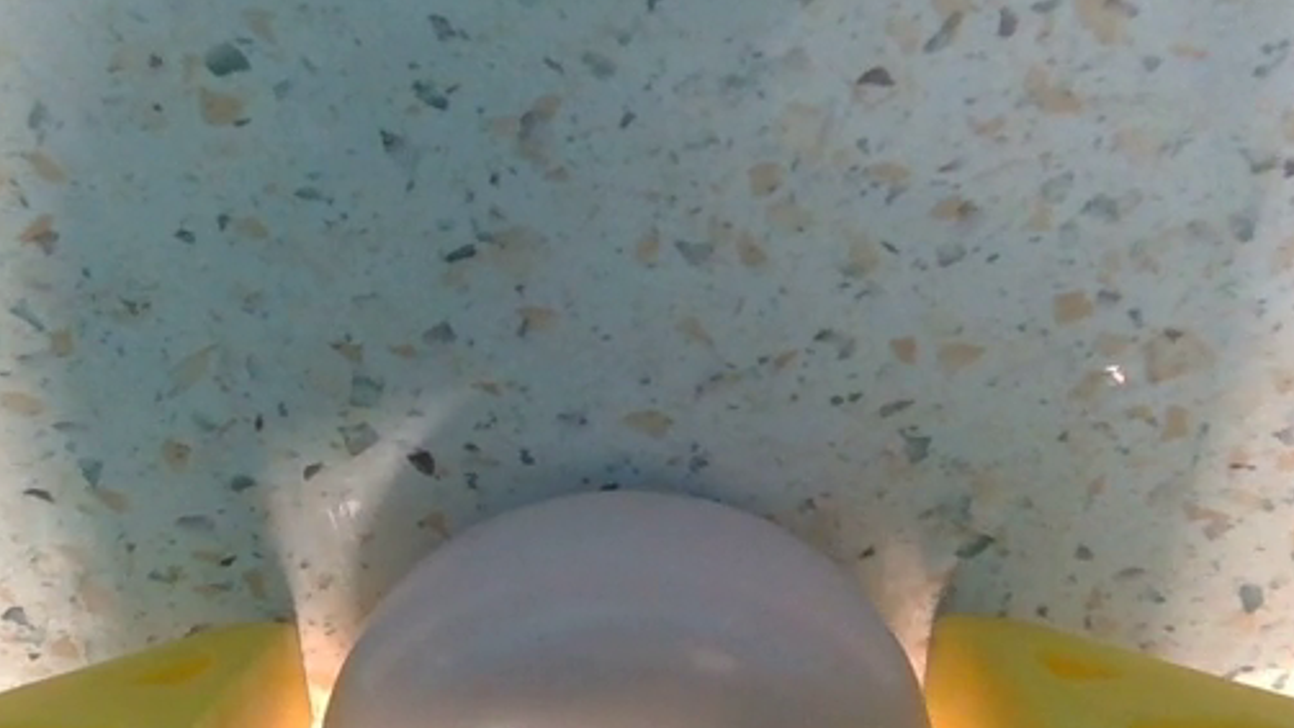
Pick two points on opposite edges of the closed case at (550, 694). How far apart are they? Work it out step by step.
Actual size ~ 4.9 cm
Endpoints: (333, 694), (922, 694)
Size in the image = 922 - 333 = 589 px
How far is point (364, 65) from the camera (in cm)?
7.2
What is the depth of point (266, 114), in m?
0.074
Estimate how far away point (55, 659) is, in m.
0.093
